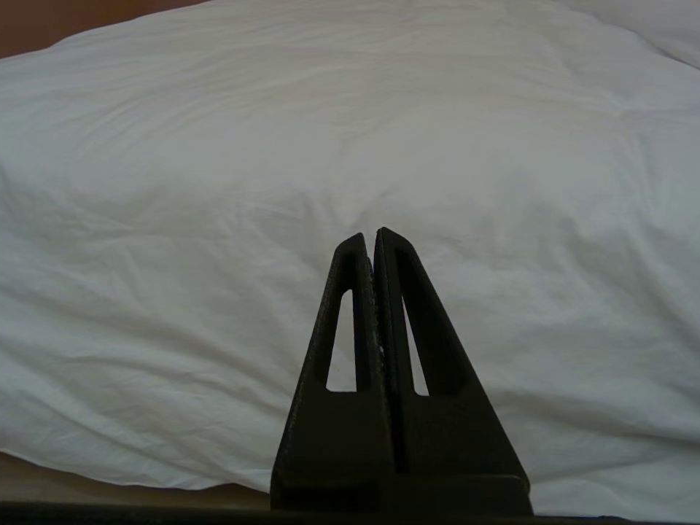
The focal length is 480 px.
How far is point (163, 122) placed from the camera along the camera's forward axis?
557 millimetres

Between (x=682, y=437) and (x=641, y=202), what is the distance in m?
0.227

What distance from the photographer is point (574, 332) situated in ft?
1.489

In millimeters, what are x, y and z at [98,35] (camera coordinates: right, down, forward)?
(-509, -460, 934)

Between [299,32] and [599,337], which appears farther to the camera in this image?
[299,32]

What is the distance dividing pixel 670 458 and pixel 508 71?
22.39 inches

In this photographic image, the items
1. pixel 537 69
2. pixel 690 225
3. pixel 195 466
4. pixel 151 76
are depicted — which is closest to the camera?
pixel 690 225

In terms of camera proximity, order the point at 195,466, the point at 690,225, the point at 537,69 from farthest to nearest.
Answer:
1. the point at 537,69
2. the point at 195,466
3. the point at 690,225

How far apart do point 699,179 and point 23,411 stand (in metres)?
0.768

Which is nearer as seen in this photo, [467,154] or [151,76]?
[467,154]

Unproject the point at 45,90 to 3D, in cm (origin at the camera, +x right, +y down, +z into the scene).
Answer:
(-42.0, -23.8, 63.2)

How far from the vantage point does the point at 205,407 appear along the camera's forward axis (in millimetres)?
523

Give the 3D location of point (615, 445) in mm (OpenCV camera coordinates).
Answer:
(260, 180, 470)

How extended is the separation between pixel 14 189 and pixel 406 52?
2.141 feet

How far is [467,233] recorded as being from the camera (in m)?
0.466

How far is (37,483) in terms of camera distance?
77.3cm

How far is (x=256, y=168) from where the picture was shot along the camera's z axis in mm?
495

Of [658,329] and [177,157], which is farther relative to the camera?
[177,157]

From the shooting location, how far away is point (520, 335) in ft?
1.500

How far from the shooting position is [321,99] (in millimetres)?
610

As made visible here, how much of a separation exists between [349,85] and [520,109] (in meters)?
0.237

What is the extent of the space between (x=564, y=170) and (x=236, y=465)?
480mm

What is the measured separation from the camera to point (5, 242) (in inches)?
20.29
